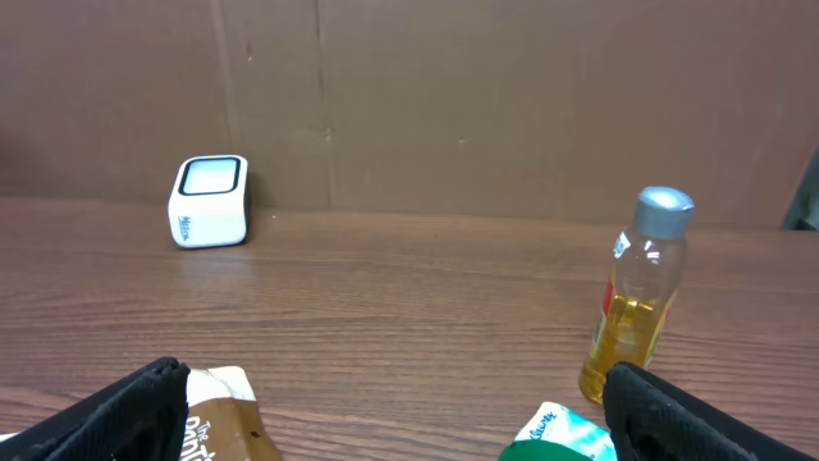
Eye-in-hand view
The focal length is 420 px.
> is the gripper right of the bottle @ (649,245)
no
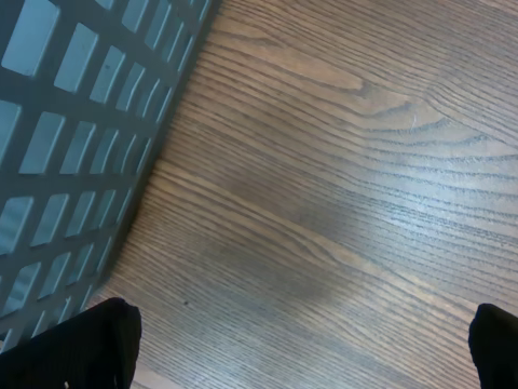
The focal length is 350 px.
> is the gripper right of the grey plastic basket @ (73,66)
yes
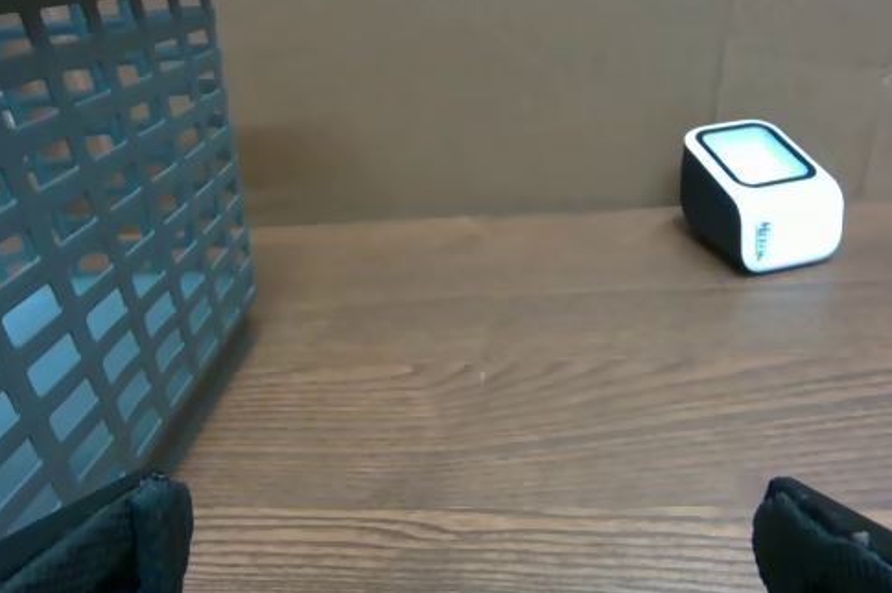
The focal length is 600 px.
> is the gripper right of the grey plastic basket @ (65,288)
yes
